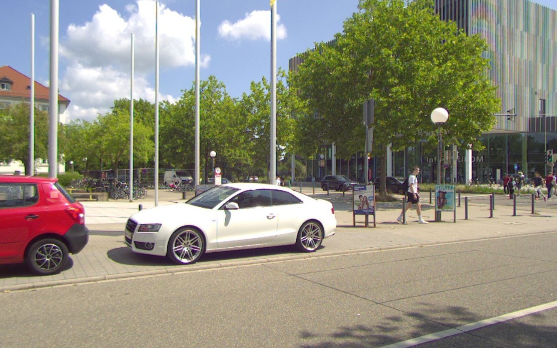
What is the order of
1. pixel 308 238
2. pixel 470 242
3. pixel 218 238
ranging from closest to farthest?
pixel 218 238 < pixel 308 238 < pixel 470 242

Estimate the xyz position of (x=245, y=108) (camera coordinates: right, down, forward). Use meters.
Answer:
(-3.07, -5.79, 37.20)

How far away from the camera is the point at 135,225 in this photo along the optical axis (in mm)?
7189

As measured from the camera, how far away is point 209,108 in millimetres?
44793

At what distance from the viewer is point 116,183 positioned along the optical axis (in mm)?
26132

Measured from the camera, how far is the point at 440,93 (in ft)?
64.7

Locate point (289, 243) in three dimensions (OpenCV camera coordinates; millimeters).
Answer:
(232, 1460, 9039)

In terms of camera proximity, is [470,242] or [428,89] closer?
[470,242]

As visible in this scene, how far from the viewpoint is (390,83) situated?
21509mm

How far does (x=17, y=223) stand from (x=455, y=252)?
315 inches

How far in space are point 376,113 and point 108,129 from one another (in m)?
17.7

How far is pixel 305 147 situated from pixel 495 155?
5550cm

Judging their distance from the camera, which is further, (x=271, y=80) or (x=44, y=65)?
(x=271, y=80)

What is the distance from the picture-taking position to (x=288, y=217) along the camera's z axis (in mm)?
8423

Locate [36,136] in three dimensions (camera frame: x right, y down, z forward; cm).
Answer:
(-1514, -227, 2460)

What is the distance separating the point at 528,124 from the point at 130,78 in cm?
6427

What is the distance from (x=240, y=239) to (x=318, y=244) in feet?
7.26

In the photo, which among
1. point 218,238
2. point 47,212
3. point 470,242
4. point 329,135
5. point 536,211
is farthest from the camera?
point 329,135

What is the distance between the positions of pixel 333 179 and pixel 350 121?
1950cm

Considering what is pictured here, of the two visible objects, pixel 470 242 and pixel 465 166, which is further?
pixel 465 166

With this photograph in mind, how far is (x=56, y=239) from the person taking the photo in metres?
6.30

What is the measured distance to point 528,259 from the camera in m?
7.82

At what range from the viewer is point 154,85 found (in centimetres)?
2008
